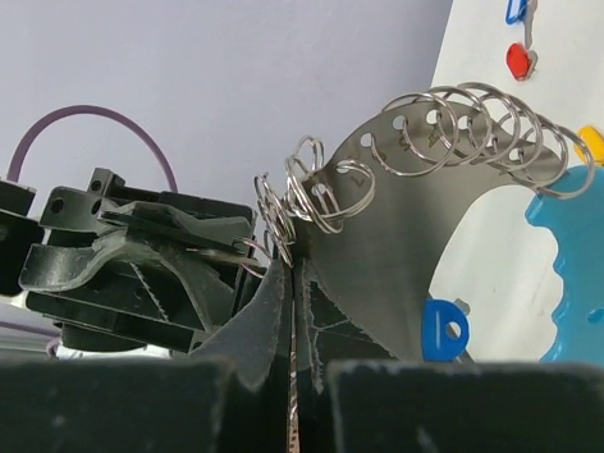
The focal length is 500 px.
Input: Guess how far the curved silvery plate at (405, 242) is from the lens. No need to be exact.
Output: Approximately 17 centimetres.
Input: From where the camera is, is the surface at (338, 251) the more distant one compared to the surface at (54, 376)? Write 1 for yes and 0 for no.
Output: 1
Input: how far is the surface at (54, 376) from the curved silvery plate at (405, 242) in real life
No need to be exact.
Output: Approximately 14 centimetres.
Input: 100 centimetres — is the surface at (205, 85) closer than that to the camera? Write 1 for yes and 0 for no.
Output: 1
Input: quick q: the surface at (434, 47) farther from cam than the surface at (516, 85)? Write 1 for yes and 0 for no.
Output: 1
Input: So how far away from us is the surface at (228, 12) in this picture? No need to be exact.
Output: Approximately 68 centimetres.
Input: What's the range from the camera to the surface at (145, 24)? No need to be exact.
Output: Approximately 68 centimetres.
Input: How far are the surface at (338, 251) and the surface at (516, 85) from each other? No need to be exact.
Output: Approximately 40 centimetres.
